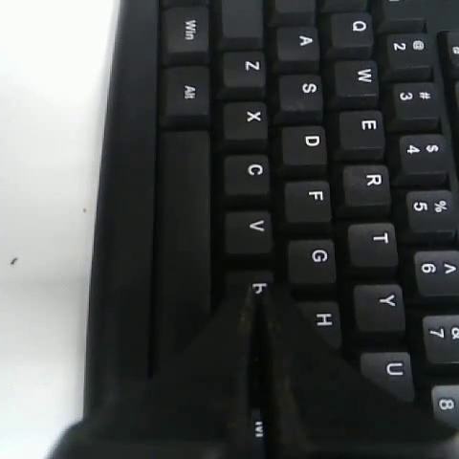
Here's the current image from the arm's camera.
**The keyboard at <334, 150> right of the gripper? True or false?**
true

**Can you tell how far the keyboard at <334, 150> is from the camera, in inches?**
approximately 6 inches

